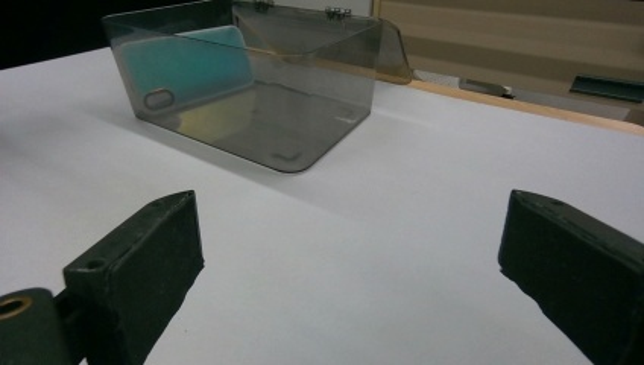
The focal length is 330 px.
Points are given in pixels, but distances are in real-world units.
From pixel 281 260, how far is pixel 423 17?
54.88 inches

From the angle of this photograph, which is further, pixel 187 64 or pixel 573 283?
pixel 187 64

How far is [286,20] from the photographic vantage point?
0.390 m

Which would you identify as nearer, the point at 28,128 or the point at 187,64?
the point at 187,64

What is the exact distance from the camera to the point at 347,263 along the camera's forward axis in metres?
0.204

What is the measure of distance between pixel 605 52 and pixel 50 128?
148.0cm

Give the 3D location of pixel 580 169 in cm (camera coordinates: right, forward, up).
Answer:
(23.2, 29.3, 1.1)

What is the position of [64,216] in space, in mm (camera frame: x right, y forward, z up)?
(-182, 232, -24)

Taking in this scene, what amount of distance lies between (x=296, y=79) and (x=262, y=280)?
5.33 inches

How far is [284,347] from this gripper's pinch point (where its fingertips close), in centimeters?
9.3

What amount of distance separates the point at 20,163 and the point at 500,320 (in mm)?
383

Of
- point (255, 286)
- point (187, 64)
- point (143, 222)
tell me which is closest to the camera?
point (143, 222)

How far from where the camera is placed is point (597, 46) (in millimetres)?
1089

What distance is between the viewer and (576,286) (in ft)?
0.238

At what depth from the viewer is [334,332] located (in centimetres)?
16.8

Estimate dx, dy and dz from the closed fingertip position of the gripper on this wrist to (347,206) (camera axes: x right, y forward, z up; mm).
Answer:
(10, 135, -11)

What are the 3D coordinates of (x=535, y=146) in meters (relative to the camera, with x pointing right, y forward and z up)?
(0.212, 0.324, 0.035)

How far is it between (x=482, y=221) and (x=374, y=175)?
0.294 ft

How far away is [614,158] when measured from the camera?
0.309m

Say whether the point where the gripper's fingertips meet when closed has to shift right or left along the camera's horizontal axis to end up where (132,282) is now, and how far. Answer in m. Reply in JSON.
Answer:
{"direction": "left", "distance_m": 0.044}

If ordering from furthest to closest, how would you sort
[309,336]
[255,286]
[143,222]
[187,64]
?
[187,64]
[255,286]
[309,336]
[143,222]

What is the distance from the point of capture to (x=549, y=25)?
3.693ft

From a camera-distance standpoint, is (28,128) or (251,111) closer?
(251,111)

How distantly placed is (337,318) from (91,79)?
476 mm

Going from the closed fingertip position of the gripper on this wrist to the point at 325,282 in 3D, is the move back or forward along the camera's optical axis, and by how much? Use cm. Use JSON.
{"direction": "forward", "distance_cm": 8.0}

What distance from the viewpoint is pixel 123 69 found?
321 mm

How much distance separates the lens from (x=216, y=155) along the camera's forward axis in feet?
0.982
